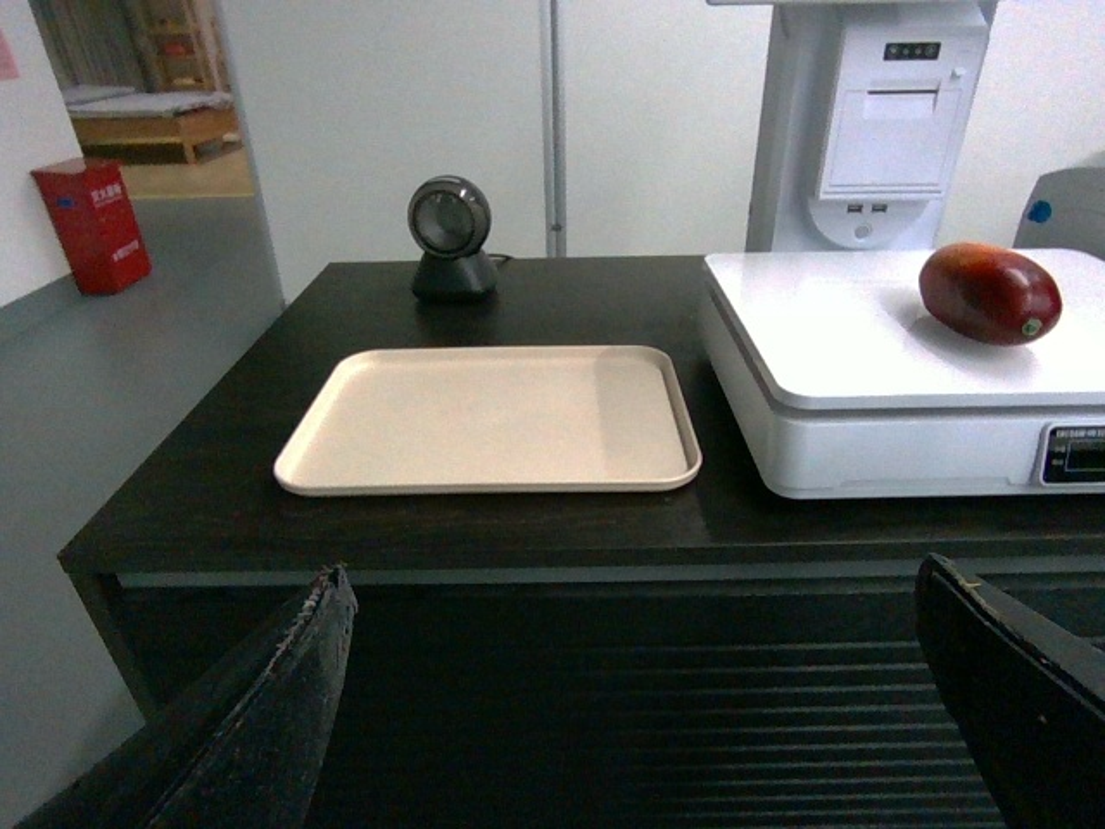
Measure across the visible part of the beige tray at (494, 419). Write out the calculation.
Physical size ≈ 30.0 cm
Edge pixels: (300, 423), (688, 416)
Size in the image = sqrt((688 - 300)^2 + (423 - 416)^2) = 388 px
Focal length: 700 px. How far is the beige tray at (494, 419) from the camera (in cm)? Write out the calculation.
Depth = focal length * physical size / size in the image = 700 * 30.0 / 388 = 54.1 cm
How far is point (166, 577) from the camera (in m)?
0.443
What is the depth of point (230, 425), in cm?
56.5
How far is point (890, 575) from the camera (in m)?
0.429
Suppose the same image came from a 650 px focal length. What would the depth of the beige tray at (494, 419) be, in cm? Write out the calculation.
Depth = focal length * physical size / size in the image = 650 * 30.0 / 388 = 50.3 cm
